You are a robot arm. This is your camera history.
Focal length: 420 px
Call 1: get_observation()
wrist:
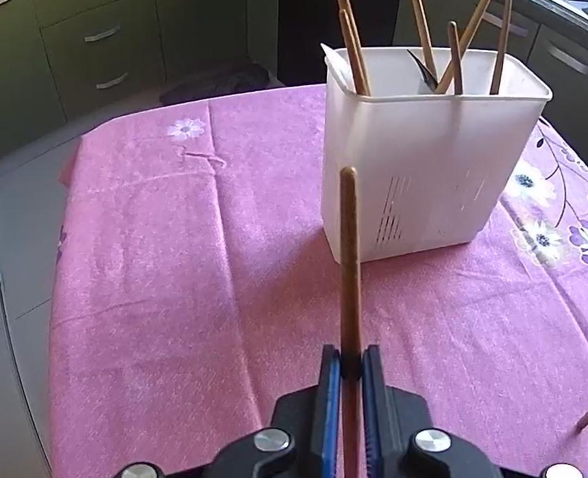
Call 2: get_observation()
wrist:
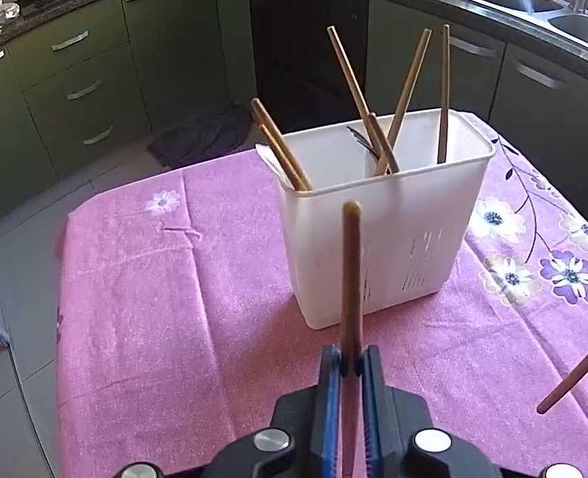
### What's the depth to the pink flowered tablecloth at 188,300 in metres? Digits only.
0.387

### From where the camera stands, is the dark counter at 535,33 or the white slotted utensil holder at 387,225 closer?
white slotted utensil holder

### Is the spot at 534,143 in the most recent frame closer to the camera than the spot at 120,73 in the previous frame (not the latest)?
Yes.

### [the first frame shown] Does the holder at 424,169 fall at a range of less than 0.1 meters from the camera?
No.

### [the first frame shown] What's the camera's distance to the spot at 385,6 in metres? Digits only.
1.028

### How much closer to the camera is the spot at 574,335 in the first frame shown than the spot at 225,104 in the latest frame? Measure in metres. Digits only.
1.694

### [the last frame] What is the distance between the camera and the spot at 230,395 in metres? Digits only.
0.320

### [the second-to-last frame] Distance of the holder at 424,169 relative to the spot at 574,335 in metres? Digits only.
0.197

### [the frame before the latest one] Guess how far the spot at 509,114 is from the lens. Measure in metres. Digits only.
0.232

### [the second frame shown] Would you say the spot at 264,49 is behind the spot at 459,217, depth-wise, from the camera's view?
Yes.

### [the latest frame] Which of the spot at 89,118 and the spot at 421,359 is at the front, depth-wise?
spot at 421,359

